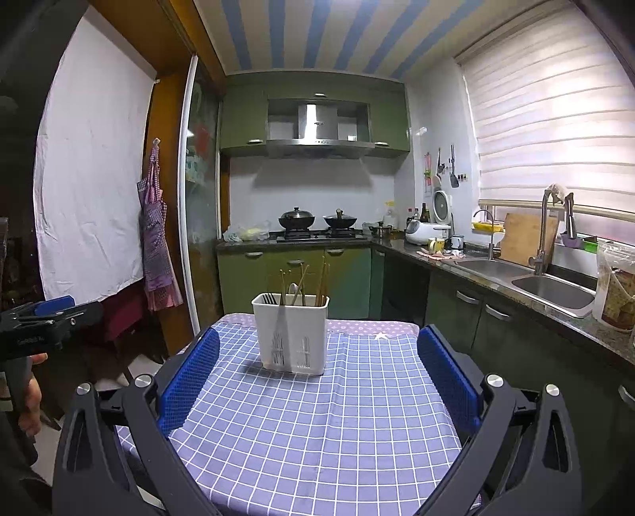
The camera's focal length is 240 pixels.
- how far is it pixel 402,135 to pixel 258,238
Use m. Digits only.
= 1.70
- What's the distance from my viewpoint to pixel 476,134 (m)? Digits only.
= 1.33
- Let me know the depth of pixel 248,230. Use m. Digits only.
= 2.13
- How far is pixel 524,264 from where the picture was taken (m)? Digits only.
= 0.93
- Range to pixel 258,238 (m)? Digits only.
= 2.15
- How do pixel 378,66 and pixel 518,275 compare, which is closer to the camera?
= pixel 518,275
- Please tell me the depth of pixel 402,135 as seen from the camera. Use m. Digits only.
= 2.03
